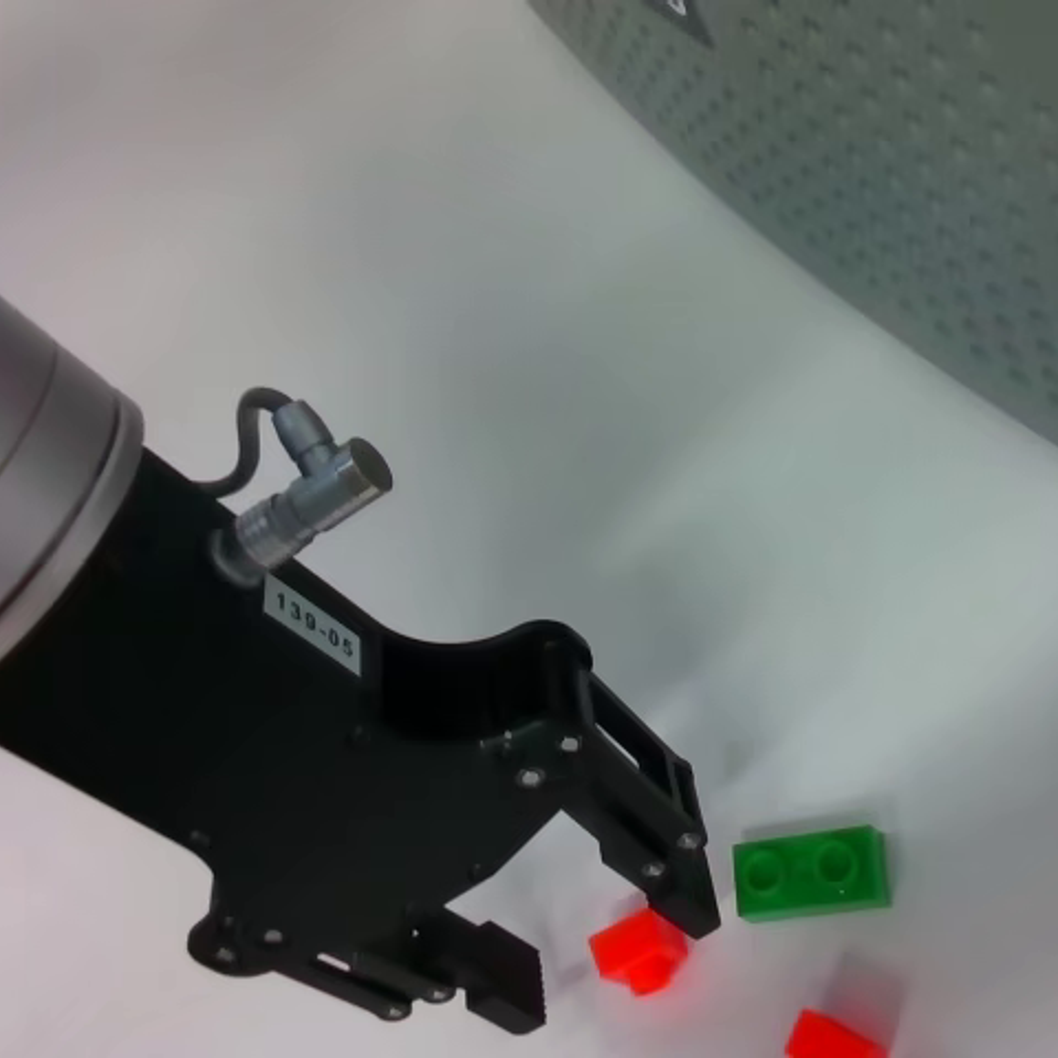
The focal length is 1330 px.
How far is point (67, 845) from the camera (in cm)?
36.8
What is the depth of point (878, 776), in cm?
29.1
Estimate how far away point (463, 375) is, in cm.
37.9
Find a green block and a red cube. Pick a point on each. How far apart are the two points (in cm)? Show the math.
Green block: at (812, 871), depth ~ 28.0 cm
Red cube: at (640, 955), depth ~ 28.2 cm
Gap in the image plane ~ 4.0 cm
Depth gap = 28.2 - 28.0 = 0.2 cm
Total distance = sqrt(gap in the image plane**2 + depth gap**2) = sqrt(4.0**2 + 0.2**2) = 4.0 cm
